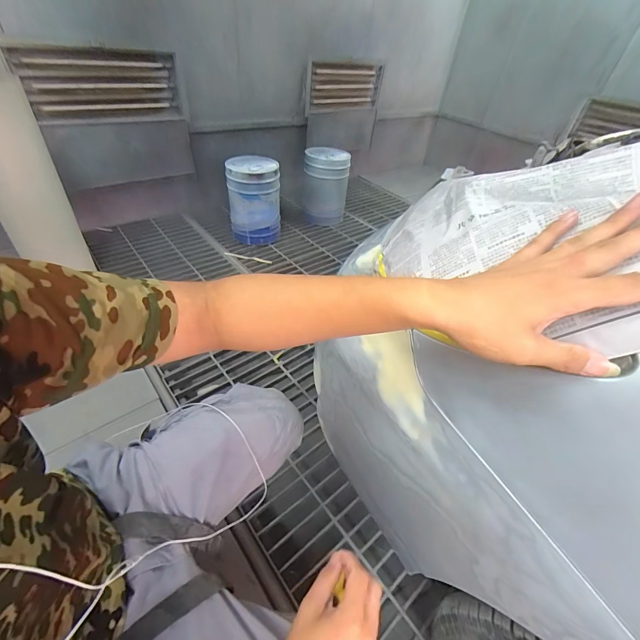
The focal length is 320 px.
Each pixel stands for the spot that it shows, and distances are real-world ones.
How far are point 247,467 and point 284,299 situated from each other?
40.2cm

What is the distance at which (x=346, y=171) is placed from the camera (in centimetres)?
174.4

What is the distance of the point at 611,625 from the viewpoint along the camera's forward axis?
0.242m

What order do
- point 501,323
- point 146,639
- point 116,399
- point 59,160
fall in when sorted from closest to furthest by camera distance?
point 501,323 < point 146,639 < point 116,399 < point 59,160

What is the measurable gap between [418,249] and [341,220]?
1.590 meters

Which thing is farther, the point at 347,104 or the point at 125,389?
the point at 347,104

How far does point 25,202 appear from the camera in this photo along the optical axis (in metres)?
1.100

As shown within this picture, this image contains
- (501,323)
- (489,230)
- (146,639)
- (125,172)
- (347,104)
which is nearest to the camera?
(501,323)

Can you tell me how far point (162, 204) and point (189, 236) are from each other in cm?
20.4

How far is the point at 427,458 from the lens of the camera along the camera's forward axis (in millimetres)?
373

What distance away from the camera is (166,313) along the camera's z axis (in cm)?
30.7

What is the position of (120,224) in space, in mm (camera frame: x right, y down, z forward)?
(-1014, -487, 1648)

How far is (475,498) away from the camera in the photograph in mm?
327

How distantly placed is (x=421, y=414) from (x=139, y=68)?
1724 millimetres

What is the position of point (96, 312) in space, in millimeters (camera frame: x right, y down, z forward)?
(-184, -6, 267)

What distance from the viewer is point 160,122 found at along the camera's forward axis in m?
1.535

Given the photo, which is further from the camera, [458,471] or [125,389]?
[125,389]

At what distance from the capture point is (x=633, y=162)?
0.333 m

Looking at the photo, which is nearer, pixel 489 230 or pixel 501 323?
pixel 501 323

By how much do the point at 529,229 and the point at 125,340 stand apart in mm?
381

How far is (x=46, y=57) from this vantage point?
4.046ft

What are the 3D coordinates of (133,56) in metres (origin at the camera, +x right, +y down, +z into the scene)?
(-0.717, -1.015, 1.249)

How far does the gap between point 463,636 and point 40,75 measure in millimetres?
2032
